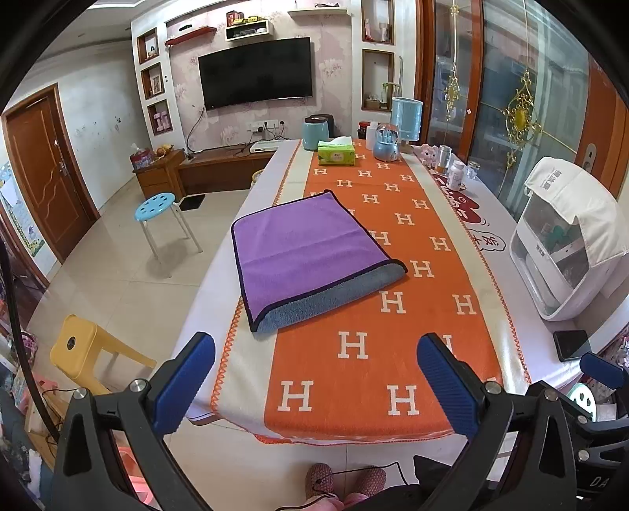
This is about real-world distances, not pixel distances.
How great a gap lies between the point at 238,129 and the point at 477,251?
247.6 cm

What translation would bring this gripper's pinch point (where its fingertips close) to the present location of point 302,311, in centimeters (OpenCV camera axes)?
(-1.6, 3.7, 25.2)

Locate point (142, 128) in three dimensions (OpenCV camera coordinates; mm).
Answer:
(-2666, -2158, 2643)

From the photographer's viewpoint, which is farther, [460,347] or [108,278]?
[108,278]

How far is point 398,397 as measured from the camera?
0.288 m

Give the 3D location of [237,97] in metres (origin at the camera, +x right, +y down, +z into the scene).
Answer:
(-0.734, -1.642, 1.862)

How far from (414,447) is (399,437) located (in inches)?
30.74

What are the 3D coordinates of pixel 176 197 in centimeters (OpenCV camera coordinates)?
(-145.0, -72.9, 221.4)

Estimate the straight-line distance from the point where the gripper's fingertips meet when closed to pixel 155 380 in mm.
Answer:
85

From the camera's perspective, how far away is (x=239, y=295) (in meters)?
0.428

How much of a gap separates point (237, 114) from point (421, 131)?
5.798 ft

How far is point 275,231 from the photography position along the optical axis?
546mm

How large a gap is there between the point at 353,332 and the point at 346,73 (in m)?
2.341

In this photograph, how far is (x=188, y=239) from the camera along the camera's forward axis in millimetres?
1778

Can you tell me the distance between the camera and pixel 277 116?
207.2 cm

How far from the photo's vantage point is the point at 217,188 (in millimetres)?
2281

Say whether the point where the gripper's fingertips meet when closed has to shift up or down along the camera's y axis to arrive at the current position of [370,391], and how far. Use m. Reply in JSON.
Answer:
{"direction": "down", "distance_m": 0.140}

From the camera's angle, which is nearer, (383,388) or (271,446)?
(383,388)

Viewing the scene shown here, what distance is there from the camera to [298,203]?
0.631 metres

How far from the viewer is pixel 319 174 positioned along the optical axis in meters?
0.770

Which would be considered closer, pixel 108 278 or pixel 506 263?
pixel 506 263

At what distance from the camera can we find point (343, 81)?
5.841ft

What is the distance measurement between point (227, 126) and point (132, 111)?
2.066 m

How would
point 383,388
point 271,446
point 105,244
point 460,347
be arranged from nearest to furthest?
1. point 383,388
2. point 460,347
3. point 271,446
4. point 105,244

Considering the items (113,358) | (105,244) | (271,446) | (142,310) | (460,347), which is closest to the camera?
(460,347)

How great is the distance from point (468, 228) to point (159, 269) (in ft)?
6.136

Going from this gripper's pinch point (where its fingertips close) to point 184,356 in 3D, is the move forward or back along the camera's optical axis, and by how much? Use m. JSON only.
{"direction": "back", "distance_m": 0.048}
